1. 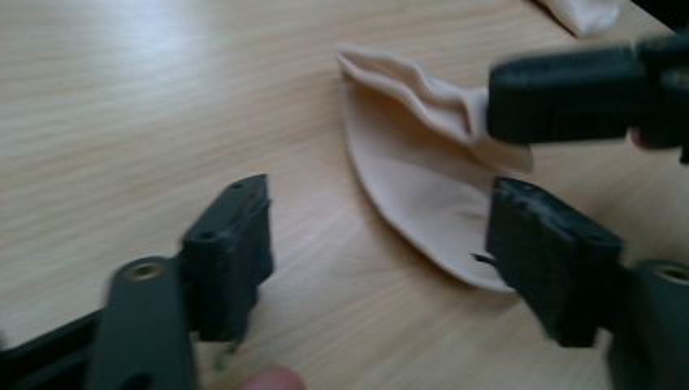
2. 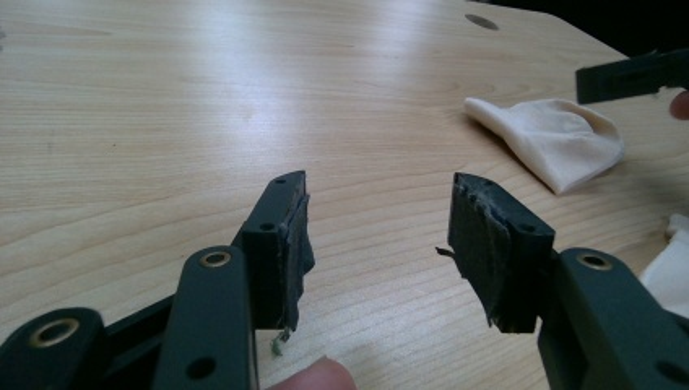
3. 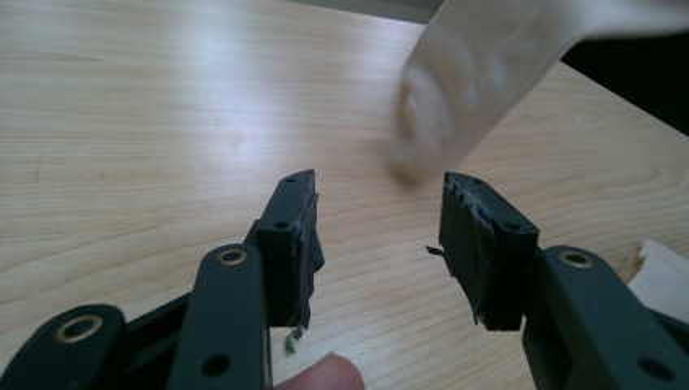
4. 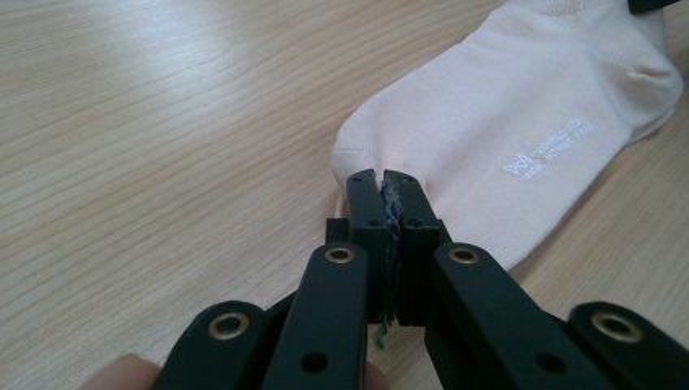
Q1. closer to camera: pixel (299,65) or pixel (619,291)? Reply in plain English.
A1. Comparing how far pixel (299,65) and pixel (619,291) are from the camera, the nearer is pixel (619,291).

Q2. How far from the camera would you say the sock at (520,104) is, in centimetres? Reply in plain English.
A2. The distance between the lens and the sock at (520,104) is 15.1 cm.

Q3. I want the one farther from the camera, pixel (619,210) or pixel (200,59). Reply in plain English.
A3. Ranking pixel (619,210) and pixel (200,59) by depth, the farther comes out as pixel (200,59).

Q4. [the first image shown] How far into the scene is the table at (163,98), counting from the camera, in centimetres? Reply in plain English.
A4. The table at (163,98) sits 14.1 cm from the camera.

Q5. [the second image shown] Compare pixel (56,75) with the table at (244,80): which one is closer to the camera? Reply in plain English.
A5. Out of pixel (56,75) and the table at (244,80), closest to the camera is pixel (56,75).

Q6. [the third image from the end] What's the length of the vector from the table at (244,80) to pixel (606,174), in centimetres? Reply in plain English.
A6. A straight line from the table at (244,80) to pixel (606,174) would be 26.2 cm long.

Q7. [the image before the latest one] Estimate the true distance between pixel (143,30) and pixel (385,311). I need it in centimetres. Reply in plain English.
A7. Measured in 3D, the distance from pixel (143,30) to pixel (385,311) is 26.9 cm.

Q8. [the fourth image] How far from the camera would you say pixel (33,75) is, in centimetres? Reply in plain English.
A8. The camera depth at pixel (33,75) is 16.0 cm.

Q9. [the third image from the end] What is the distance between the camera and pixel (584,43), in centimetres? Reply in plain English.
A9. Pixel (584,43) lies at roughly 54.3 cm from the camera.

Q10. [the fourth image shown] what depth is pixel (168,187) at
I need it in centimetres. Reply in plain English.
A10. The photo places pixel (168,187) at a depth of 13.5 cm.

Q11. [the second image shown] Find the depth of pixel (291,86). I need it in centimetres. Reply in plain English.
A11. The range from the camera to pixel (291,86) is 22.7 cm.

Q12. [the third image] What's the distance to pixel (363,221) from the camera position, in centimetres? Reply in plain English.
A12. Pixel (363,221) is at a depth of 18.1 cm.

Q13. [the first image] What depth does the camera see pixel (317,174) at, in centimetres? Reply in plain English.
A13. In camera coordinates, pixel (317,174) has a depth of 14.2 cm.

